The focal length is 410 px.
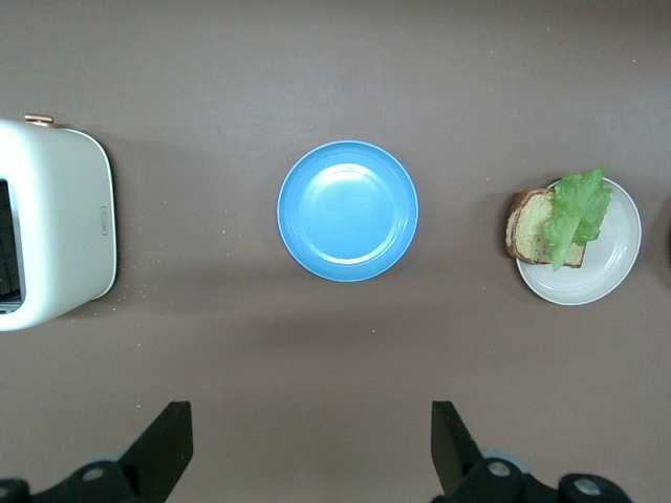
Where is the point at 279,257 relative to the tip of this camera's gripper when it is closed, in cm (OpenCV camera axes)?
(-7.8, -6.1, 43.5)

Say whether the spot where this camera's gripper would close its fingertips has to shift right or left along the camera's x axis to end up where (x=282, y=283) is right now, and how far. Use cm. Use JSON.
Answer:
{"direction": "left", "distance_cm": 7.4}

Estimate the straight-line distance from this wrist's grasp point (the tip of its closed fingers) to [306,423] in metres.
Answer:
0.530

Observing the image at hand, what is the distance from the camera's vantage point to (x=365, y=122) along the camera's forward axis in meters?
0.574

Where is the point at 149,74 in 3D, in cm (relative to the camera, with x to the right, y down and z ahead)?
(-25.5, -24.4, 54.2)

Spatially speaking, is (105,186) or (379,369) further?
(379,369)

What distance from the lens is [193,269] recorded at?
0.593m

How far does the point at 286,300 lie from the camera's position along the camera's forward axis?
2.008 ft

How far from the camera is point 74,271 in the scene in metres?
0.468

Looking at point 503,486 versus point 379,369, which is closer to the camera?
point 503,486

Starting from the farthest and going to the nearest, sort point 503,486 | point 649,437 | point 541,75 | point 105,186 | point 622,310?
1. point 649,437
2. point 622,310
3. point 541,75
4. point 105,186
5. point 503,486

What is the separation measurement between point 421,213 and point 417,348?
21.3 cm

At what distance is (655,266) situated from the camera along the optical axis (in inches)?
25.47

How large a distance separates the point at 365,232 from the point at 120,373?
1.406ft

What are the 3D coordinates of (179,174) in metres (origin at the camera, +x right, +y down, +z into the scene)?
(-0.224, -0.115, 0.568)

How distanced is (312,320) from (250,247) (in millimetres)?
144

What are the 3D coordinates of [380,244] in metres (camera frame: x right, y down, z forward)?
(0.060, -0.017, 0.599)

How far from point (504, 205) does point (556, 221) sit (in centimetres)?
8.2

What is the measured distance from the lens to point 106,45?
532mm

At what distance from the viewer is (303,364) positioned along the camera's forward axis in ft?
2.072

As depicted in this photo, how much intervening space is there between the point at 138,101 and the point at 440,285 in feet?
1.657

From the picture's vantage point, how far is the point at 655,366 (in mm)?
679

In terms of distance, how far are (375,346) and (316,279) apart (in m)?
0.143

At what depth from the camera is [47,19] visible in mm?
521

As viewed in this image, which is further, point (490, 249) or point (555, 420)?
point (555, 420)

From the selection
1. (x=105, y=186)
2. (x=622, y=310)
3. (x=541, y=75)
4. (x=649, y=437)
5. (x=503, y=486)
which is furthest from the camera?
(x=649, y=437)

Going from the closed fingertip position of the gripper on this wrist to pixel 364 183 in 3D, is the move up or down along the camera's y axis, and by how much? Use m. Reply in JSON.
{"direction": "up", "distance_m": 0.166}
